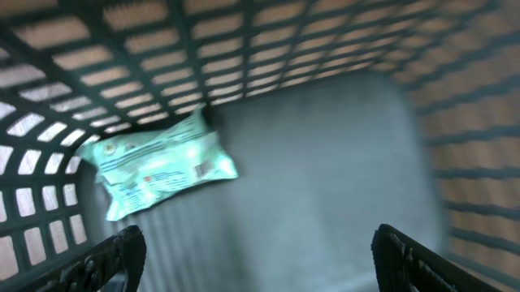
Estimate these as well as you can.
From the jaws, how far left or right is the barcode?
Left: 5.4 cm.

By how much should the gripper move forward to bring its tips level with the barcode?
14.2 cm.

